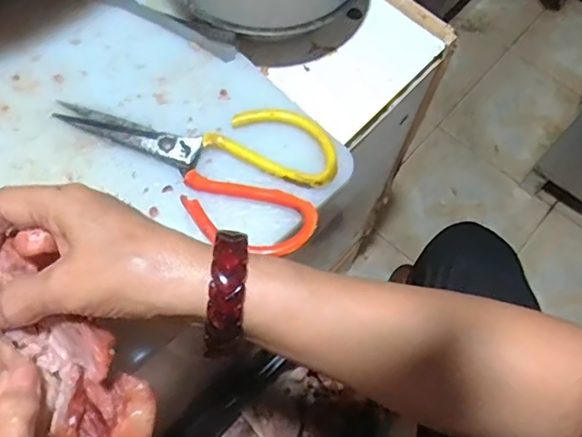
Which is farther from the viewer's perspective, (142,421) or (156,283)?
(142,421)

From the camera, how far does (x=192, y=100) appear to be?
0.468 meters

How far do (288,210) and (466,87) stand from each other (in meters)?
1.015

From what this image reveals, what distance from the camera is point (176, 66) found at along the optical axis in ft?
1.585

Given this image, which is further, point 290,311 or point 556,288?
point 556,288

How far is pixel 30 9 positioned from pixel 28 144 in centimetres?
14.6

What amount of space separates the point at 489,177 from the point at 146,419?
1.068 metres

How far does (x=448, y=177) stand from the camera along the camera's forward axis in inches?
48.26

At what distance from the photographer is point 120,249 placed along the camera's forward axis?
0.911 ft

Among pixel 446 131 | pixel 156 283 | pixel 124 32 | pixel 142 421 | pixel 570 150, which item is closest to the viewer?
pixel 156 283

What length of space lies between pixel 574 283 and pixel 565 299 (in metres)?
0.037

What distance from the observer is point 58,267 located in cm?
27.8

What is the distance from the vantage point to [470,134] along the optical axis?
127.9 cm

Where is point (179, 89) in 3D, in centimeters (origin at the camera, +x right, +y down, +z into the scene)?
(-9.4, -10.9, 47.3)

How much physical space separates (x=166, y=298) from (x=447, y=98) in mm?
1118

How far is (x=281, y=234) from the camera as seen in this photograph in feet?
1.373

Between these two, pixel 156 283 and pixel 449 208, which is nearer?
pixel 156 283

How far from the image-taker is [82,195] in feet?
0.957

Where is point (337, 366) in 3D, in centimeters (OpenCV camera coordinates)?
(2.5, 7.8, 29.5)

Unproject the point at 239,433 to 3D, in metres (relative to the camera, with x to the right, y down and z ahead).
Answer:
(-0.072, 0.300, 0.784)

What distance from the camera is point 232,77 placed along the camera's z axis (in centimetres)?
47.8

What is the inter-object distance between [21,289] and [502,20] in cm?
151.1

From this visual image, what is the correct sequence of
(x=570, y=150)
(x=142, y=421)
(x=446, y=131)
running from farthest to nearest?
(x=446, y=131), (x=570, y=150), (x=142, y=421)
